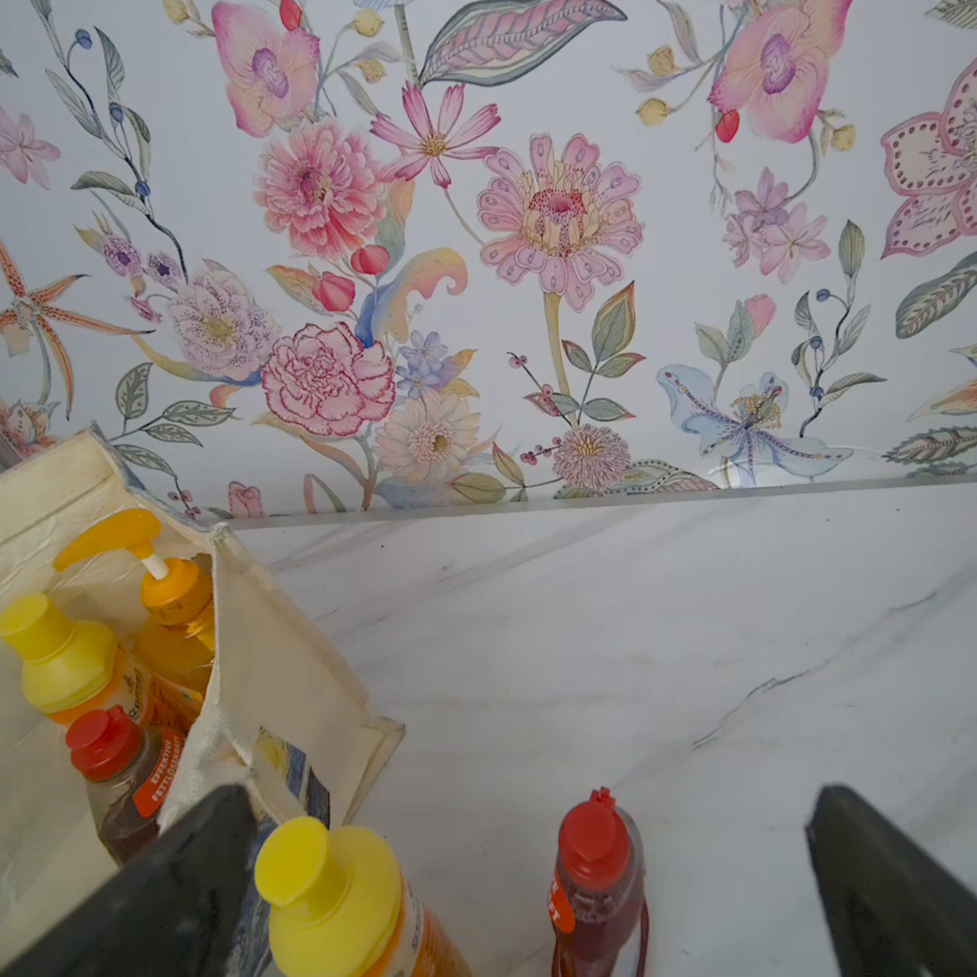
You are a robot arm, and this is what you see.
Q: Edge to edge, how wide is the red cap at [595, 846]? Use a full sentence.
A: A gripper closing on the red cap at [595, 846] needs an opening of about 3 cm.
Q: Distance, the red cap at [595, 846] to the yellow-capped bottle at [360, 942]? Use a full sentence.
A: The estimated distance from the yellow-capped bottle at [360, 942] to the red cap at [595, 846] is 10 cm.
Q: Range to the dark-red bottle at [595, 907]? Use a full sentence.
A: The dark-red bottle at [595, 907] has a depth from the camera of 25 cm.
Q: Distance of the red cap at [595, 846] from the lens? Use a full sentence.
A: The red cap at [595, 846] lies at roughly 23 cm from the camera.
